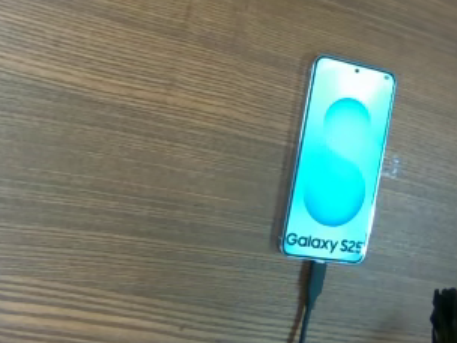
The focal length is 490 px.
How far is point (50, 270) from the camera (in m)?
0.31
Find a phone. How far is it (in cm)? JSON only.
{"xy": [329, 214], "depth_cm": 35.6}
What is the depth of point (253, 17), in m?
0.34
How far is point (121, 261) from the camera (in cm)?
32.0
